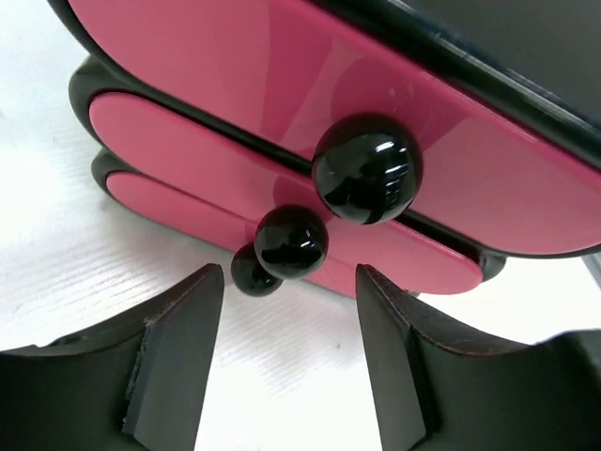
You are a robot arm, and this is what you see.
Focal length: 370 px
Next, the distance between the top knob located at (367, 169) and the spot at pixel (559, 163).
approximately 5.3 centimetres
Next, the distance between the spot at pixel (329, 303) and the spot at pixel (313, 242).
approximately 11.7 centimetres
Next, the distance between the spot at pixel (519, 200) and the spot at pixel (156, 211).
approximately 17.3 centimetres
